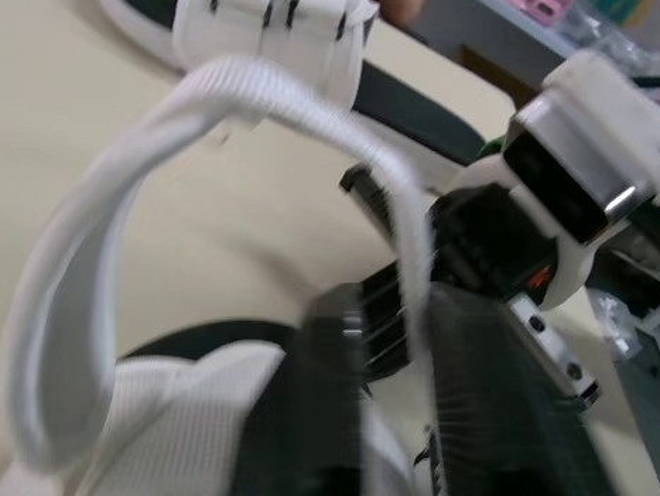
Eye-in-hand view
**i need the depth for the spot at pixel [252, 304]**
8.8 inches

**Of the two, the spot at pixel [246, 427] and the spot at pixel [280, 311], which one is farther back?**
the spot at pixel [280, 311]

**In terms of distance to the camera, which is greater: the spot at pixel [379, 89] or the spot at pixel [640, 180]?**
the spot at pixel [379, 89]

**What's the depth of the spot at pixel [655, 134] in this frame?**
5.6 inches

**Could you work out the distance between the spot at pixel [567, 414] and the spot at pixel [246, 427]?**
1.5 inches

